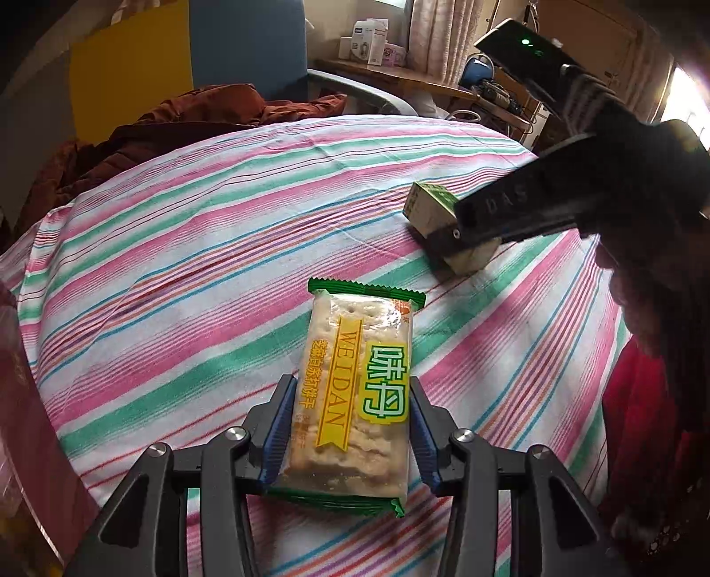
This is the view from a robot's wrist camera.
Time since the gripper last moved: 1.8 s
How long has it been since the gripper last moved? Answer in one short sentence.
It has been 1.8 s since the gripper last moved.

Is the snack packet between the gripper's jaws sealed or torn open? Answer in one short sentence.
The snack packet looks sealed.

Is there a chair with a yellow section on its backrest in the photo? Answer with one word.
Yes

What distance is the striped tablecloth at column 200, row 249 from the camera at?
~16.0 cm

distance from the brown cloth at column 200, row 111 to the striped tablecloth at column 200, row 249?
~33.9 cm

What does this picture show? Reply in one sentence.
A gripper's jaws are around a packaged biscuit on a table with a striped cloth, while another black gripper device on the right is at a small green and white box.

